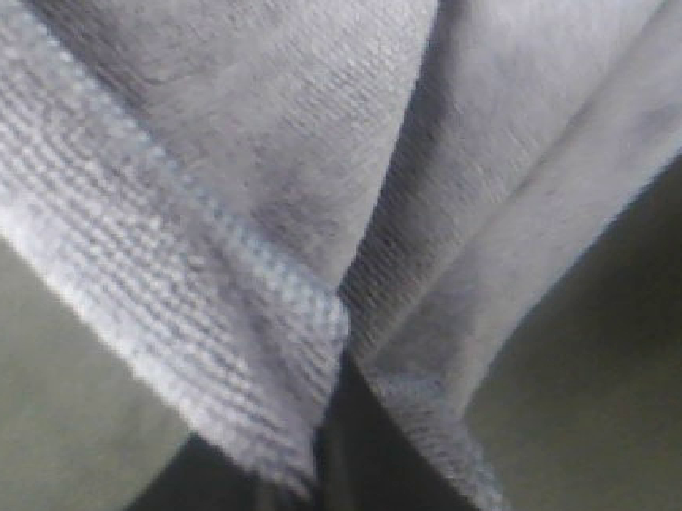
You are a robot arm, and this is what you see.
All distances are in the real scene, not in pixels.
* **point-to-point distance the point at (583, 476)–the point at (554, 489):** 0.9 centimetres
* **point-to-point distance the point at (86, 337)–the point at (527, 427):** 13.2 centimetres
* **distance from the point at (614, 393) to the point at (56, 355):** 16.3 centimetres
* **the point at (56, 355) depth estimate:** 24.3 centimetres
* **the point at (614, 393) camera depth:** 22.7 centimetres
* **the point at (554, 489) depth (from camera):** 23.6 centimetres
* **depth reading for the point at (583, 476):** 23.5 centimetres
